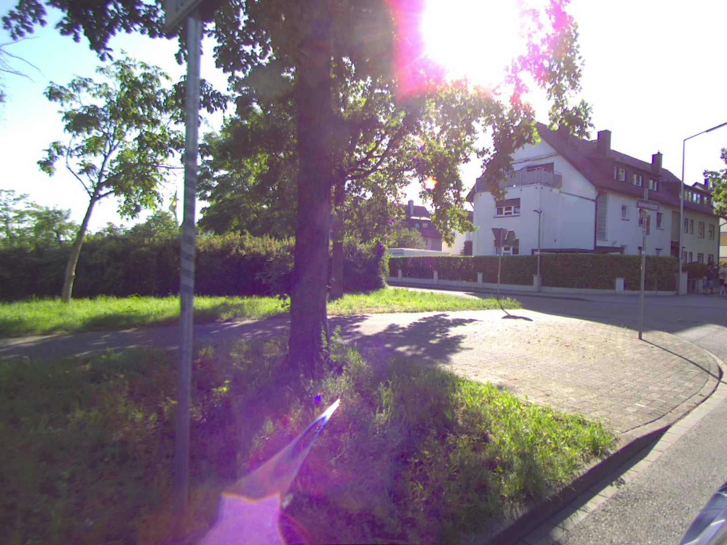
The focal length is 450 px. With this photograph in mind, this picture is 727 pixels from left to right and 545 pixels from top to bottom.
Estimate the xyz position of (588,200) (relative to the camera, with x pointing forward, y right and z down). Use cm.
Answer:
(2957, 1486, -456)

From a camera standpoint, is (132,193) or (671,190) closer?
(132,193)

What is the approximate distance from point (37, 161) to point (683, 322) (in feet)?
56.4

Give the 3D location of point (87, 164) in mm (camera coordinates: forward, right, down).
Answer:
(11282, -6889, -2599)

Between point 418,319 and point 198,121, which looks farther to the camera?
point 418,319

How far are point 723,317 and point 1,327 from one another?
681 inches

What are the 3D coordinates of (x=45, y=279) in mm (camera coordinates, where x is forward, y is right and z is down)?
(15435, -10807, 218)

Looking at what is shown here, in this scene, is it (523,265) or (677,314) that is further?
(523,265)

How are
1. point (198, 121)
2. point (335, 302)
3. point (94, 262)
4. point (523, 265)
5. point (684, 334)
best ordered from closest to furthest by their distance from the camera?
point (198, 121)
point (684, 334)
point (335, 302)
point (94, 262)
point (523, 265)

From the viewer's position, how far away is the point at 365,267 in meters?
22.0

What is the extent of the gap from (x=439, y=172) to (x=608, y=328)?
17.8 ft

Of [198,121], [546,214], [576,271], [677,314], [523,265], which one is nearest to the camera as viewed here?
[198,121]

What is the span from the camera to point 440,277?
3332 cm

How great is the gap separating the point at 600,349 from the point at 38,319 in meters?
9.58

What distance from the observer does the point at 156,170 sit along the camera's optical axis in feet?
40.6

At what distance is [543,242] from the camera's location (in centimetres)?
3050

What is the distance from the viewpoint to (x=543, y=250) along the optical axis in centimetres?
2981

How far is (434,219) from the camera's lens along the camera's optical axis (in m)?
15.3

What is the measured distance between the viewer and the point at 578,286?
2477 cm

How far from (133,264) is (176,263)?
57.7 inches

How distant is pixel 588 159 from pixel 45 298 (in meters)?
31.5

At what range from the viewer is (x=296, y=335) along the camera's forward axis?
302 inches

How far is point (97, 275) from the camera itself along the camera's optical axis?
1580 cm
